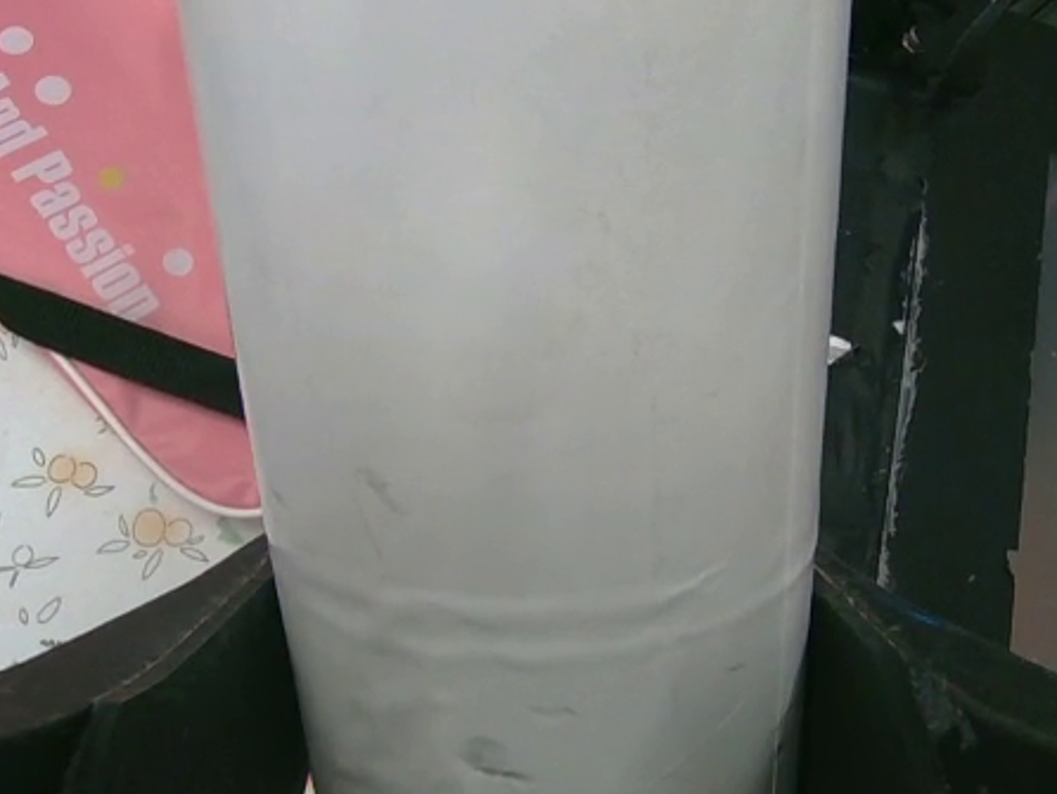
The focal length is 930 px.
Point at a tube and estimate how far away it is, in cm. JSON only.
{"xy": [520, 91], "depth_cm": 6.7}
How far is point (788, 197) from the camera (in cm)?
7.7
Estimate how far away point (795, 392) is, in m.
0.09
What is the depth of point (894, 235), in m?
0.39
